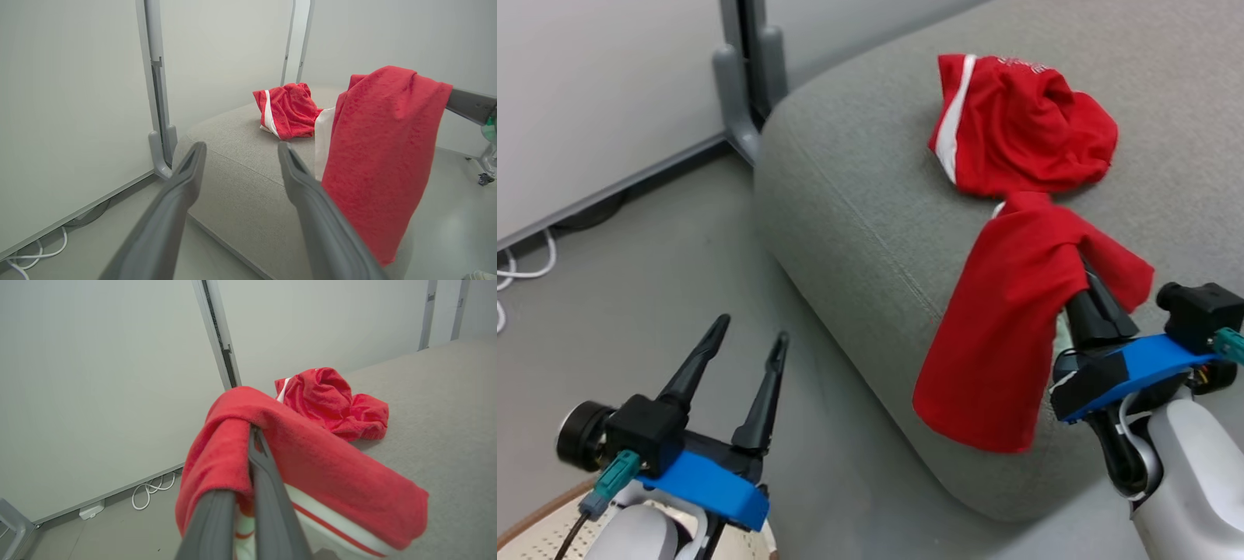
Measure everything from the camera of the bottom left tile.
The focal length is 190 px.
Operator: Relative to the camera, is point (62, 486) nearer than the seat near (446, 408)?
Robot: No.
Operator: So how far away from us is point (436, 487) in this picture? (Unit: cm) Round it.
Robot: It's roughly 22cm from the lens.
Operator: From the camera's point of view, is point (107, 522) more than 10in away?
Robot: Yes.
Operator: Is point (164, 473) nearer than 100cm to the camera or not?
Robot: Yes.
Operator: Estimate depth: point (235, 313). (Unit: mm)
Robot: About 670mm from the camera.
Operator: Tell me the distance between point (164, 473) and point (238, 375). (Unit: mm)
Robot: I'd say 538mm.
